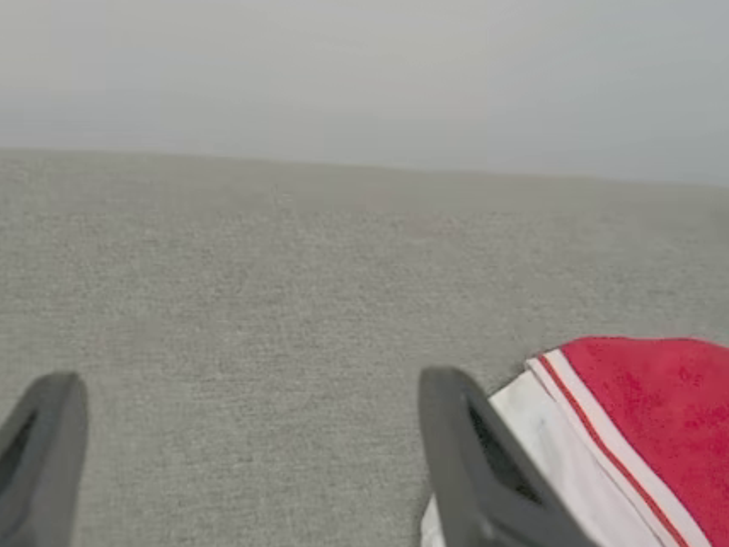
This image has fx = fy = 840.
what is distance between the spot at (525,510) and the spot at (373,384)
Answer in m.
The direct distance between the spot at (525,510) and the spot at (373,384) works out to 0.25 m.
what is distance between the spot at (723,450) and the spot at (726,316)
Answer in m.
The direct distance between the spot at (723,450) and the spot at (726,316) works out to 0.12 m.
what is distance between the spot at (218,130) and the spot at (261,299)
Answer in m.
The direct distance between the spot at (218,130) and the spot at (261,299) works out to 0.28 m.
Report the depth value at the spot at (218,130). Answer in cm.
From the viewpoint of this photo, the spot at (218,130) is 60 cm away.
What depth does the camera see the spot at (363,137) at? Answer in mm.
Relative to the camera, the spot at (363,137) sits at a depth of 646 mm.
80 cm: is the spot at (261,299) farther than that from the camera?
no
